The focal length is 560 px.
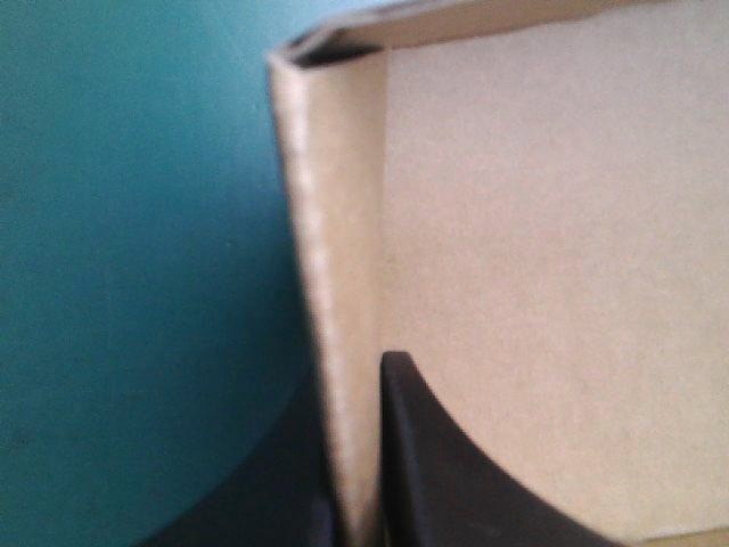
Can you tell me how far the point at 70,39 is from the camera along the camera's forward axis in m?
0.179

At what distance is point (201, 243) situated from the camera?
7.47 inches

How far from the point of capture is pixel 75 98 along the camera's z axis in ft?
0.595

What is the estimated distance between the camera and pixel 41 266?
186mm

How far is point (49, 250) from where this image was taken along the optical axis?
18.5 cm

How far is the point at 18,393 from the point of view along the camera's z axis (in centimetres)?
18.9

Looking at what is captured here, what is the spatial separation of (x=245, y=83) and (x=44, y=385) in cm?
12.1

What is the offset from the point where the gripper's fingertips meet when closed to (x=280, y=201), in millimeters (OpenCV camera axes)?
(-28, -46, 70)

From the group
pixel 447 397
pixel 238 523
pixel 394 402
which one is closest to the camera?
pixel 238 523

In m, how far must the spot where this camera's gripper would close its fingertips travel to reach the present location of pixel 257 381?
0.086

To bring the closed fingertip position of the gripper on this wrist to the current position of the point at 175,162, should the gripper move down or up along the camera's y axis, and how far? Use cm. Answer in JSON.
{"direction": "up", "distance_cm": 5.9}

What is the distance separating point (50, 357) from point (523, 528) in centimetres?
17.6

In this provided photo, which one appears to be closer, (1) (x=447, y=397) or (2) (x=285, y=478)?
(2) (x=285, y=478)

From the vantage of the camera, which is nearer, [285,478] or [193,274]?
[285,478]

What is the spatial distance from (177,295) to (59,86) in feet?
0.250

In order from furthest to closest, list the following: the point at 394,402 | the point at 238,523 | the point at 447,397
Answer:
1. the point at 447,397
2. the point at 394,402
3. the point at 238,523

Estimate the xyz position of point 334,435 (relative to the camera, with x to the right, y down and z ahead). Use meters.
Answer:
(-0.004, 0.028, 0.084)

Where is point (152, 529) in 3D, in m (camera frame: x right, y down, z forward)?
(-0.072, 0.099, 0.198)

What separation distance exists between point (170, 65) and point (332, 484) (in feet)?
0.500

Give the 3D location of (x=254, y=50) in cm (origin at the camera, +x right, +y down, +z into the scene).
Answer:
(-3.4, -6.3, 18.4)

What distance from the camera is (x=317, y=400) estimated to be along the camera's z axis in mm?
94

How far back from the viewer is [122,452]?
0.194 metres

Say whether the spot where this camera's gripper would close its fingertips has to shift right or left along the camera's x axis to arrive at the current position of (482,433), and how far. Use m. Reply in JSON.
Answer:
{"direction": "right", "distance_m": 0.036}

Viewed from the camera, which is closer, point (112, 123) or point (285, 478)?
point (285, 478)

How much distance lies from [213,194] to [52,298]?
62 millimetres

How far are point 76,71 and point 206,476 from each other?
142 mm

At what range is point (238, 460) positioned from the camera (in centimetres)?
19.8
